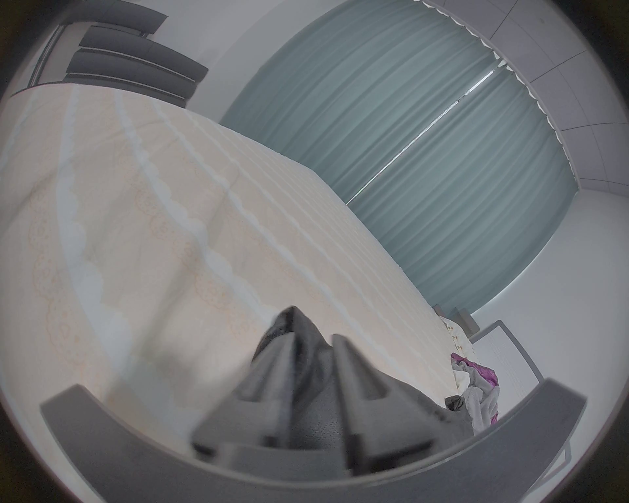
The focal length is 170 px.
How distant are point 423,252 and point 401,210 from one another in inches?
16.52

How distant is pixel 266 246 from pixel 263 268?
0.031 m

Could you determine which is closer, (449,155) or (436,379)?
(436,379)

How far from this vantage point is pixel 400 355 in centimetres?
21.2

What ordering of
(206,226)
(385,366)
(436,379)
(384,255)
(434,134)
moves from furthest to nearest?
(434,134) → (384,255) → (436,379) → (385,366) → (206,226)

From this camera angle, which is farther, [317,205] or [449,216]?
[449,216]

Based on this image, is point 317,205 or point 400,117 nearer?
point 317,205

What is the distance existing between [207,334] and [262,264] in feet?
0.243

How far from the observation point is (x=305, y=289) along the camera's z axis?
0.523ft

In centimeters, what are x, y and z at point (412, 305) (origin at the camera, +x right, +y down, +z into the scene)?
(33.7, 18.6, 51.6)

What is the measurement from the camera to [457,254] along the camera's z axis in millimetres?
1238

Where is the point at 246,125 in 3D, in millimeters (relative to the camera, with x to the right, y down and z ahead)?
(-687, -1289, 1420)

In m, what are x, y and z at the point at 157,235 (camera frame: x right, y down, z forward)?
(-0.096, -0.009, 0.081)

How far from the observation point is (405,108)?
1012mm

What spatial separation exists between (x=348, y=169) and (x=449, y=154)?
2.818 ft

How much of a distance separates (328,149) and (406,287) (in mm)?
1232

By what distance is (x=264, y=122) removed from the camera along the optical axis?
1370 millimetres

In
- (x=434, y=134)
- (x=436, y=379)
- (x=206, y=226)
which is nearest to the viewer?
(x=206, y=226)

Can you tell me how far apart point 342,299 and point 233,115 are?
213.9 cm

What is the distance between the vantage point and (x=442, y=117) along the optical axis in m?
0.936

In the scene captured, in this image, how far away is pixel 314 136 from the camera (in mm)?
1297

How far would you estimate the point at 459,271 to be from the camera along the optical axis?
1.271 m

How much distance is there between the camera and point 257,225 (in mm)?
173
